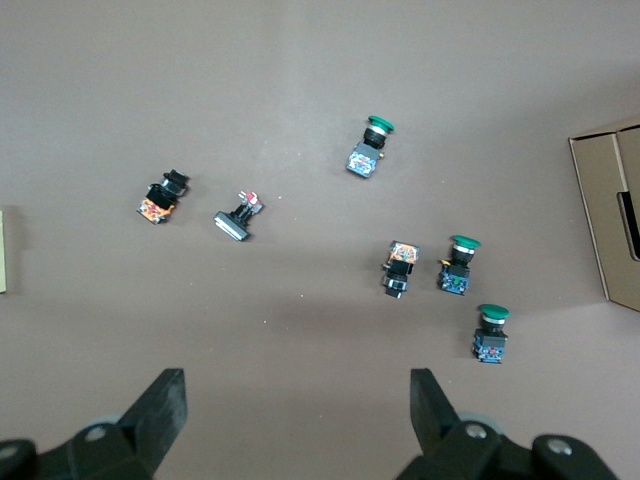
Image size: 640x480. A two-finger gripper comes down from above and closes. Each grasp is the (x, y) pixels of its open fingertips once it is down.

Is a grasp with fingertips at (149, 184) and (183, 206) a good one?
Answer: Yes

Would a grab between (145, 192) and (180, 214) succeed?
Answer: Yes

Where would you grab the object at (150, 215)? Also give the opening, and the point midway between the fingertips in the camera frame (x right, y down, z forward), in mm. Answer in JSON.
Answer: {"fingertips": [[150, 179], [185, 209]], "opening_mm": 64, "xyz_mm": [-216, -65, 538]}

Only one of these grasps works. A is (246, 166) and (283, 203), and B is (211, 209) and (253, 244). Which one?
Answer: B

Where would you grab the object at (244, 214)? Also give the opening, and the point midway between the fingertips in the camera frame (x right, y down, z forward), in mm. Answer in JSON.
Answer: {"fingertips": [[222, 203], [256, 236]], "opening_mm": 65, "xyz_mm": [-116, -30, 541]}

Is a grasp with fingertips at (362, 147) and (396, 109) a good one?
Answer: No

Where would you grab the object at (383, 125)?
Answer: [[351, 139], [387, 157]]

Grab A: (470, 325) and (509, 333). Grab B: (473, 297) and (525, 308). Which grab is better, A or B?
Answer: A

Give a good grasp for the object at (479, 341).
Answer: [[463, 333], [513, 327]]

